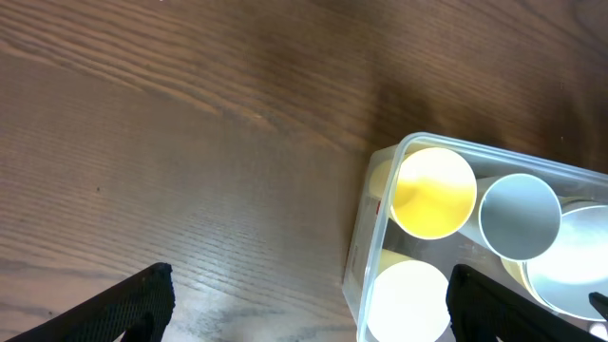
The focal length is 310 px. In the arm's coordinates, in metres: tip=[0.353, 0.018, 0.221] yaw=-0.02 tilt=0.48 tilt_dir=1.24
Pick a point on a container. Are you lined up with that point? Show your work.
Container: pixel (575, 181)
Going straight down, the gripper lands at: (271, 202)
Gap right in the image ≈ 0.264 m
Gap up in the image ≈ 0.025 m
Image right, in the arm's axes = (cos(yaw), sin(yaw)) = (cos(-0.02), sin(-0.02)) = (1.000, -0.020)
Image up, in the arm's axes = (-sin(yaw), cos(yaw)) = (0.020, 1.000)
Move = gap right × image right + gap up × image up = 0.264 × (1.000, -0.020) + 0.025 × (0.020, 1.000) = (0.265, 0.020) m
Goal = tip + move = (0.353, 0.018) + (0.265, 0.020) = (0.618, 0.038) m
Length of the move = √(0.265² + 0.020²) = 0.266 m
Lined up (within 0.02 m)? 0.266 ≥ 0.02, so no
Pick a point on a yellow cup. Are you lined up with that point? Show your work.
Yellow cup: pixel (435, 190)
Going straight down, the gripper lands at: (271, 202)
Gap right in the image ≈ 0.159 m
Gap up in the image ≈ 0.015 m
Image right, in the arm's axes = (cos(yaw), sin(yaw)) = (cos(-0.02), sin(-0.02)) = (1.000, -0.020)
Image up, in the arm's axes = (-sin(yaw), cos(yaw)) = (0.020, 1.000)
Move = gap right × image right + gap up × image up = 0.159 × (1.000, -0.020) + 0.015 × (0.020, 1.000) = (0.159, 0.012) m
Goal = tip + move = (0.353, 0.018) + (0.159, 0.012) = (0.512, 0.030) m
Length of the move = √(0.159² + 0.012²) = 0.159 m
Lined up (within 0.02 m)? 0.159 ≥ 0.02, so no
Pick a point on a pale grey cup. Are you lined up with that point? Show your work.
Pale grey cup: pixel (514, 222)
Going straight down, the gripper lands at: (271, 202)
Gap right in the image ≈ 0.230 m
Gap up in the image ≈ -0.015 m
Image right, in the arm's axes = (cos(yaw), sin(yaw)) = (cos(-0.02), sin(-0.02)) = (1.000, -0.020)
Image up, in the arm's axes = (-sin(yaw), cos(yaw)) = (0.020, 1.000)
Move = gap right × image right + gap up × image up = 0.230 × (1.000, -0.020) + (-0.015) × (0.020, 1.000) = (0.230, -0.020) m
Goal = tip + move = (0.353, 0.018) + (0.230, -0.020) = (0.583, -0.002) m
Length of the move = √(0.230² + (-0.020)²) = 0.231 m
Lined up (within 0.02 m)? 0.231 ≥ 0.02, so no
